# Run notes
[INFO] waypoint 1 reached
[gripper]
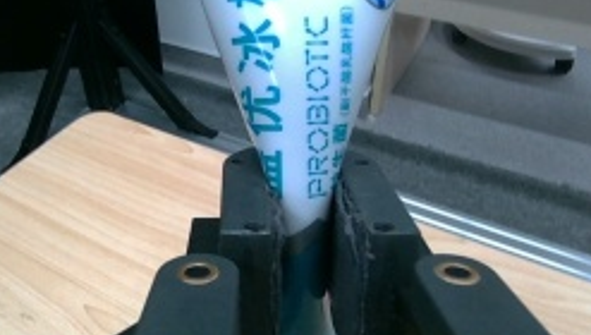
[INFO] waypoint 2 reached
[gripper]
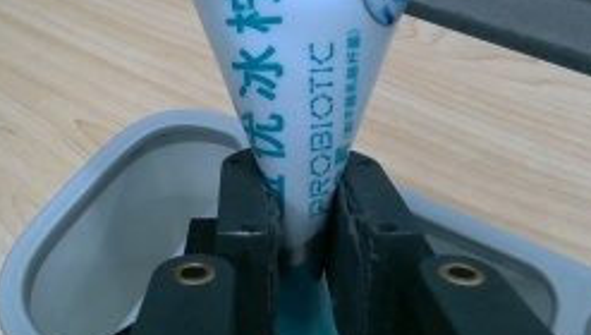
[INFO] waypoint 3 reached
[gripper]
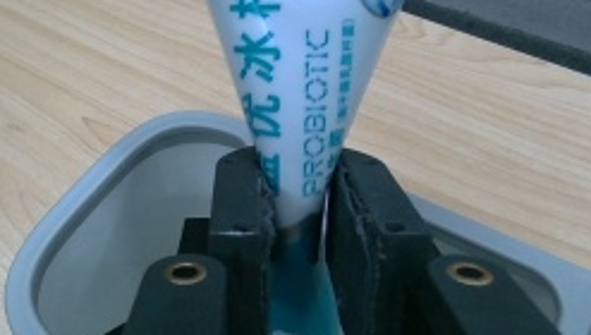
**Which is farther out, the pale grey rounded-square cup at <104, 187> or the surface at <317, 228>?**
the pale grey rounded-square cup at <104, 187>

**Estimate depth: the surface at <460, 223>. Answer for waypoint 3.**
0.12 m

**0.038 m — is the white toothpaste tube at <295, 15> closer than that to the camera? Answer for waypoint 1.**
no

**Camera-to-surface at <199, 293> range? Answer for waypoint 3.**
0.07 m

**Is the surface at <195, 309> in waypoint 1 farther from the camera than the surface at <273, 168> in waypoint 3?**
no

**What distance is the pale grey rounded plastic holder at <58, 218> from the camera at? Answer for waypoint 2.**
0.12 m

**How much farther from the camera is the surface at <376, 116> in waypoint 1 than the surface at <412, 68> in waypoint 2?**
1.20 m

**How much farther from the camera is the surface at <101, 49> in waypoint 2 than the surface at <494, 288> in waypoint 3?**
0.25 m

